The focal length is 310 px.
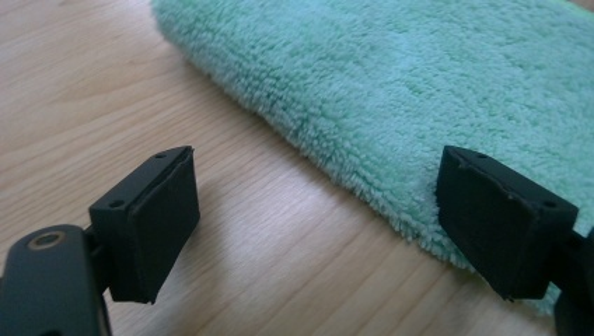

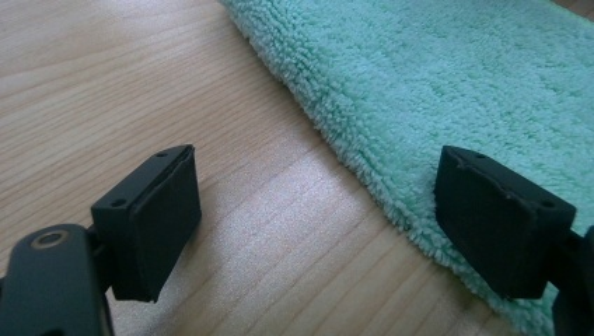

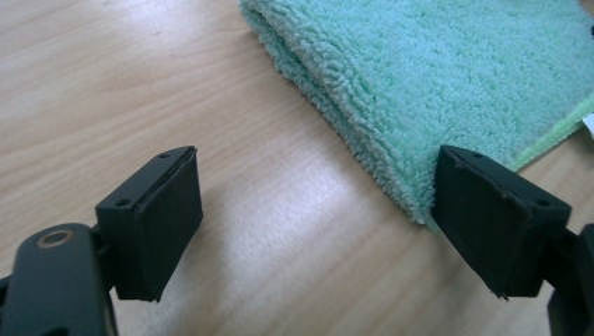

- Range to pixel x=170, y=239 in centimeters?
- Roughly 7.4 cm.
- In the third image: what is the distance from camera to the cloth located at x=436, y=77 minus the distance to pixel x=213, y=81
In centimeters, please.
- Something like -2.7 cm.
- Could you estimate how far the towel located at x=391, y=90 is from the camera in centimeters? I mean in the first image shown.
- I'd estimate 10.4 cm.
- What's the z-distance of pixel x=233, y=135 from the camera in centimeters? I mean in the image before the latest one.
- It's 11.5 cm away.
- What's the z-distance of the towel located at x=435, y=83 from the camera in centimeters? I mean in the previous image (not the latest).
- About 11.1 cm from the camera.
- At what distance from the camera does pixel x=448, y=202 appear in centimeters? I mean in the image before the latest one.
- Pixel x=448, y=202 sits about 8.3 cm away.
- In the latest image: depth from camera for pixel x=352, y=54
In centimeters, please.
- That's 10.1 cm.
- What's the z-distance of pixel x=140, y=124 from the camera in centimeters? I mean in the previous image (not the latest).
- Pixel x=140, y=124 sits about 11.5 cm away.
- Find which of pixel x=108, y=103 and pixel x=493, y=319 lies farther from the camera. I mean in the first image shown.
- Pixel x=108, y=103 is the farther one.
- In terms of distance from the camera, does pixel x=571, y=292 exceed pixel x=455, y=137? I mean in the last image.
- no
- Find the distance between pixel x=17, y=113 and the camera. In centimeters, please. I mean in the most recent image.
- Roughly 12.4 cm.
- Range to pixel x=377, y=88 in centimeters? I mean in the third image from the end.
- I'd say 10.4 cm.
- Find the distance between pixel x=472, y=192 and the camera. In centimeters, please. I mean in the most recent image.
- 7.7 cm from the camera.
